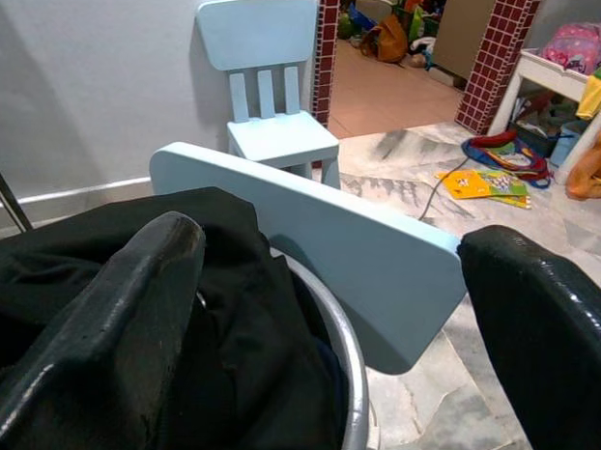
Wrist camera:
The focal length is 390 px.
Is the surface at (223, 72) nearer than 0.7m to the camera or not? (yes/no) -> no
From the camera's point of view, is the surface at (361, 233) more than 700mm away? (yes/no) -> no
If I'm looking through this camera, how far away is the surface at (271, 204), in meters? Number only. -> 0.389
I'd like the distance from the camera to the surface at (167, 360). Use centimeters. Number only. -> 7.6
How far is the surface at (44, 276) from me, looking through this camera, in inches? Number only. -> 8.8
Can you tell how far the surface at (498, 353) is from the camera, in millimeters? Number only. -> 85
